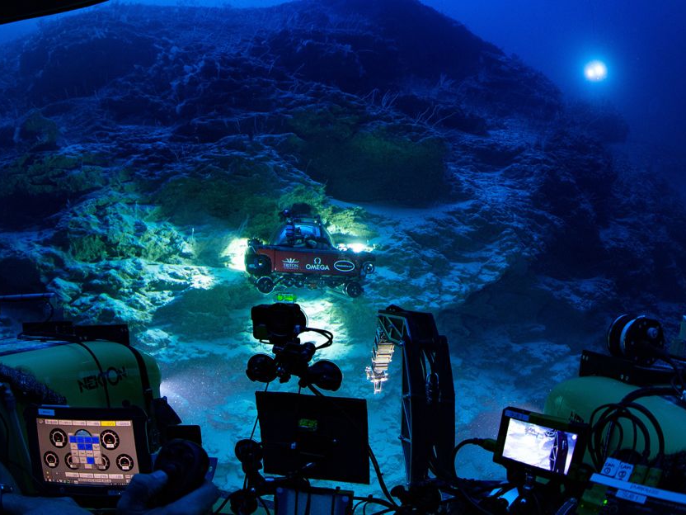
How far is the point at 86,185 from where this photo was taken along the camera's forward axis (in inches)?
771

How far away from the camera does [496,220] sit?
942 inches

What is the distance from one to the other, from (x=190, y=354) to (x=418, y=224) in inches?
507

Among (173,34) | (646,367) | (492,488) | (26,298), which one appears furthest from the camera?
(173,34)

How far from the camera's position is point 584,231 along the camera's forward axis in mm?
27021

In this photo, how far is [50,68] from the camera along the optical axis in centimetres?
2807

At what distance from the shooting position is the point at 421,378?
14.2ft

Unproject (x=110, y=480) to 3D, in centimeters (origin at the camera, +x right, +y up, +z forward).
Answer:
(-141, -135, 254)

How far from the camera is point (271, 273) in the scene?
45.9 feet

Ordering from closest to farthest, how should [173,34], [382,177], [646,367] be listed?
[646,367]
[382,177]
[173,34]

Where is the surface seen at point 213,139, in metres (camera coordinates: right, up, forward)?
(-6.98, 6.37, 23.09)

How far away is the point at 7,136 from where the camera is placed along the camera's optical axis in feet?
80.4

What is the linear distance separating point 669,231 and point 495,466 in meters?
22.2

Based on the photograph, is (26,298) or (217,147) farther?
(217,147)

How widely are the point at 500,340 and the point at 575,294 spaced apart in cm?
554

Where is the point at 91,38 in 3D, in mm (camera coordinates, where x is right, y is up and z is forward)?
(-17380, 15091, 28999)

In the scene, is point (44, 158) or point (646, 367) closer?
point (646, 367)

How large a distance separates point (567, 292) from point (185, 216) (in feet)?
67.3

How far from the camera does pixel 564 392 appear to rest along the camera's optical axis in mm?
3751

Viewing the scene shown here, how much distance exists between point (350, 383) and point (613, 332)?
15795 millimetres

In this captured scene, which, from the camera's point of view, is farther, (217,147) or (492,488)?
(217,147)

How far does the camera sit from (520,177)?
88.6 ft

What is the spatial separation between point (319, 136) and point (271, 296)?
390 inches
